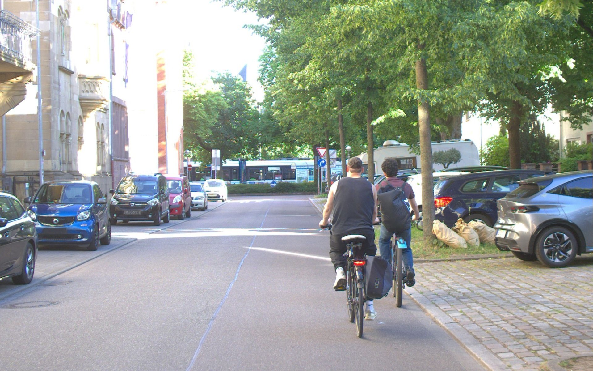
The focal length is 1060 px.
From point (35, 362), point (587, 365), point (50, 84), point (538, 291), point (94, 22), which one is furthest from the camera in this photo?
point (94, 22)

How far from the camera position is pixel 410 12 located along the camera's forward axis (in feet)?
52.4

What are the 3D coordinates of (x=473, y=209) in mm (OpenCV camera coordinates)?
(3622, 549, 21409)

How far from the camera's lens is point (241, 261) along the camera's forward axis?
793 inches

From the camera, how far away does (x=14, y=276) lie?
50.2 ft

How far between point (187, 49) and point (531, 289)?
210ft

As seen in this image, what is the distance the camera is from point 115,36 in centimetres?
4145

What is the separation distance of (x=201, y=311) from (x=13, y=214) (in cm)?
437

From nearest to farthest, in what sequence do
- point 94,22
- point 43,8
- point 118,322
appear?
point 118,322, point 43,8, point 94,22

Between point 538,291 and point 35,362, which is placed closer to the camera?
point 35,362

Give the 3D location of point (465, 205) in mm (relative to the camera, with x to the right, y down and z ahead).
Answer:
(3465, 475, 21398)

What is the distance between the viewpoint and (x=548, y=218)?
15900mm

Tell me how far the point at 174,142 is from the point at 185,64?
7.83 metres

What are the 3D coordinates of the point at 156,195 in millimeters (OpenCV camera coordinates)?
(-4748, 455, 36295)

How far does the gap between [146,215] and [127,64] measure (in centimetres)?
1642

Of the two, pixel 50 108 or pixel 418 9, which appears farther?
pixel 50 108

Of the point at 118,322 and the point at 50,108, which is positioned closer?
the point at 118,322

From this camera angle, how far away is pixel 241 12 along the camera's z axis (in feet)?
62.7

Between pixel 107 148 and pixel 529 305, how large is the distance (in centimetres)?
3473

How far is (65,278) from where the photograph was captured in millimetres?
18026

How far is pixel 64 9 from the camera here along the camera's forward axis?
117ft

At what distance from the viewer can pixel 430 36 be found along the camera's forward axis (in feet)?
58.7

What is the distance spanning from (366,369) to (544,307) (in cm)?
407
